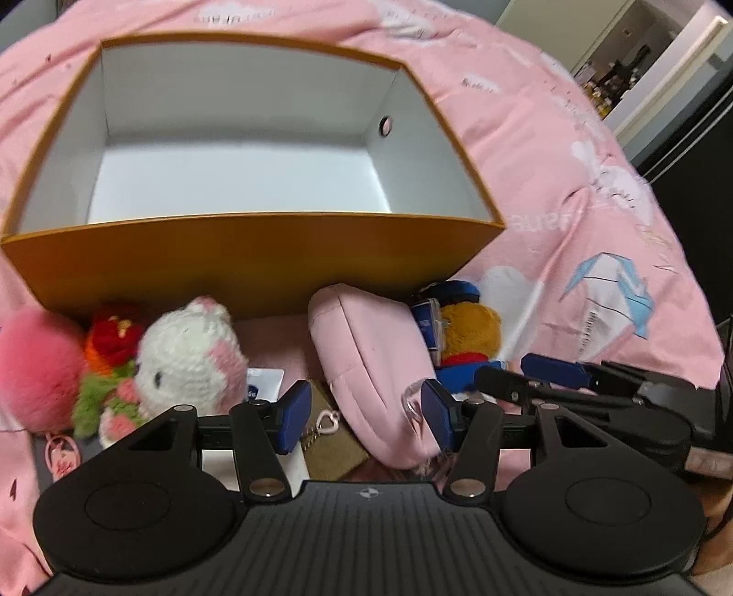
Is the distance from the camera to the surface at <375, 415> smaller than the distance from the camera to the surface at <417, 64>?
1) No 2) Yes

2

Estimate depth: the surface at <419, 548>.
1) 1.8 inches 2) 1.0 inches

1

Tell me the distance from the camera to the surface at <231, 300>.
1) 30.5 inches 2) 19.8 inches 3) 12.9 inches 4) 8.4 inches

4

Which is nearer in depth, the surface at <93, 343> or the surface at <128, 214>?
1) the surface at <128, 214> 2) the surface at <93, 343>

2

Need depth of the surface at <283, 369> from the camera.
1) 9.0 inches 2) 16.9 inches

1

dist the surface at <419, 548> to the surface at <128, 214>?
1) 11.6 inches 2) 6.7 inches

1

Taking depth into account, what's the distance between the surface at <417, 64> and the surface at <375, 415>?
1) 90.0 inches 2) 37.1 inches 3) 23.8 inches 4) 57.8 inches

3

